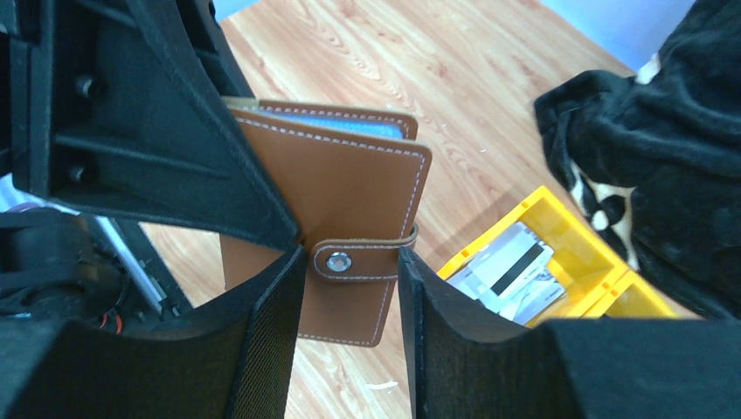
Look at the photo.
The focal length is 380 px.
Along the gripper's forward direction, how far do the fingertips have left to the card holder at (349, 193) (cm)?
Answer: 0.9cm
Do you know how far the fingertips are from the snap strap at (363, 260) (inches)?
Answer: 0.2in
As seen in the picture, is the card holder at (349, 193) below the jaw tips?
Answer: no
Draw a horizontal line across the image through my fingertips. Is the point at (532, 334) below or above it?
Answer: below
